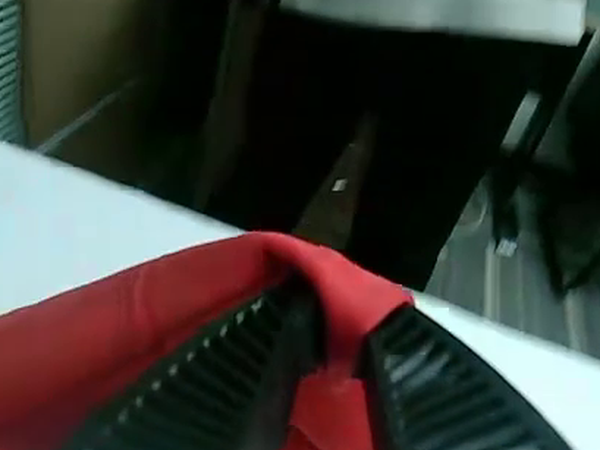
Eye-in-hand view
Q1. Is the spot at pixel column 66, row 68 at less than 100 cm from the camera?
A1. no

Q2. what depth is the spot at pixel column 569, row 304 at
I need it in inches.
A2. 65.6 in

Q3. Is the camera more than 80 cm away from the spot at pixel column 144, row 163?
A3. yes

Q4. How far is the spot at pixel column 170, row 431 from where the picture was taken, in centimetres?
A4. 9.3 cm

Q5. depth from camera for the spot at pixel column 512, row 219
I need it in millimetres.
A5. 1876 mm

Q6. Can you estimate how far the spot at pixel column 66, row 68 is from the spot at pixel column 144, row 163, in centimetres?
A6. 37.0 cm

